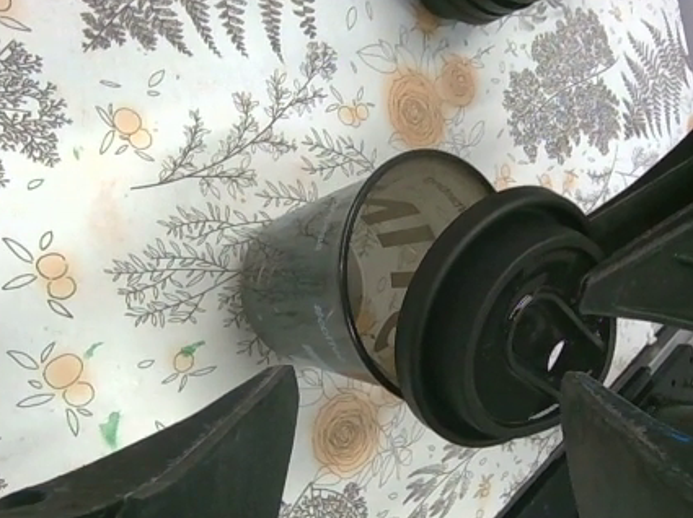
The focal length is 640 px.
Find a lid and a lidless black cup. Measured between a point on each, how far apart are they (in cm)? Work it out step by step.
Lid: pixel (494, 333), depth ≈ 18.9 cm
Lidless black cup: pixel (326, 269), depth ≈ 19.8 cm
Gap in the image plane ≈ 5.4 cm
Depth gap = 19.8 − 18.9 = 0.9 cm
Total distance = √(gap in the image plane² + depth gap²) = √(5.4² + 0.9²) = 5.5 cm
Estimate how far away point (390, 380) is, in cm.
20.9
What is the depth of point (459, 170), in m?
0.232
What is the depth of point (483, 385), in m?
0.193
